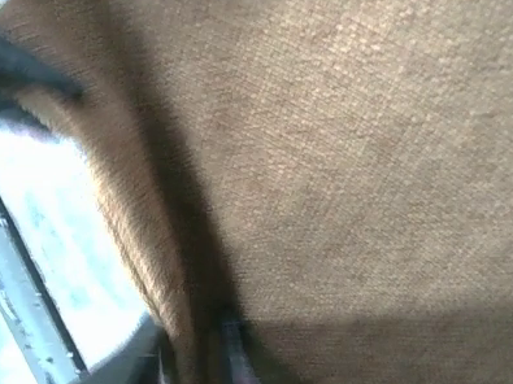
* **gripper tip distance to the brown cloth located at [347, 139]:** 0.075 meters
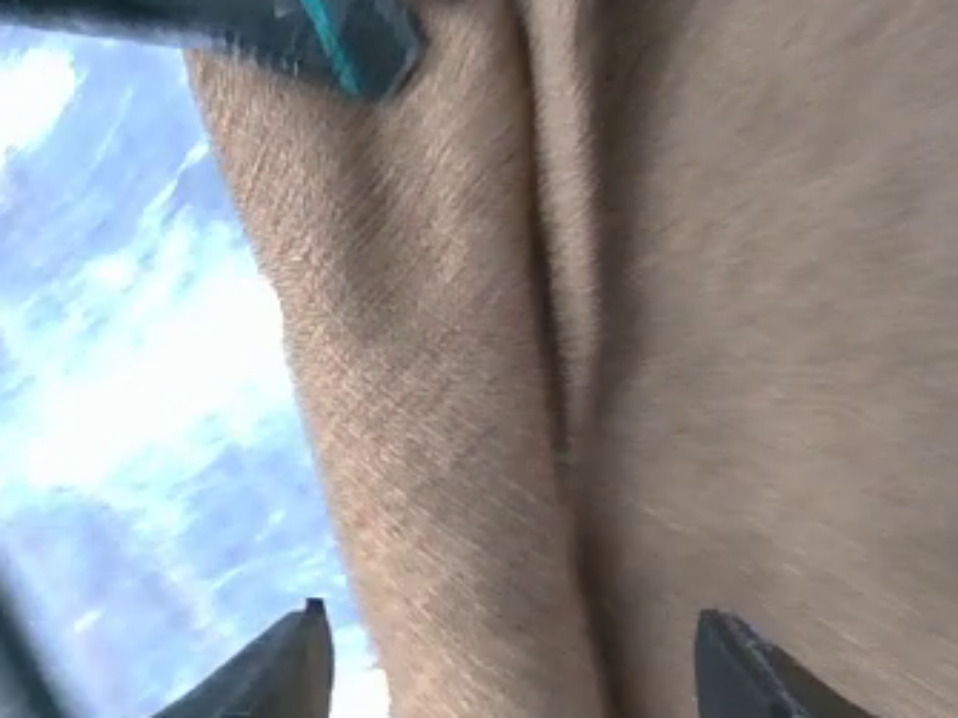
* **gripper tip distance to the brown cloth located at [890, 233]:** 0.076 meters
